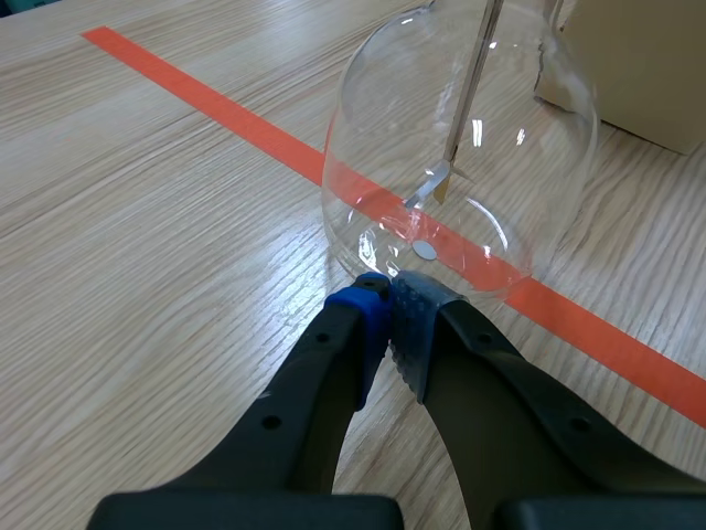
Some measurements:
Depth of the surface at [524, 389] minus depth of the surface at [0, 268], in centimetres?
-10.7 cm.

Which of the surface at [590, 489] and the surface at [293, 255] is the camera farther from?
The surface at [293, 255].

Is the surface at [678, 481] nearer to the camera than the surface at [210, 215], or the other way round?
The surface at [678, 481].

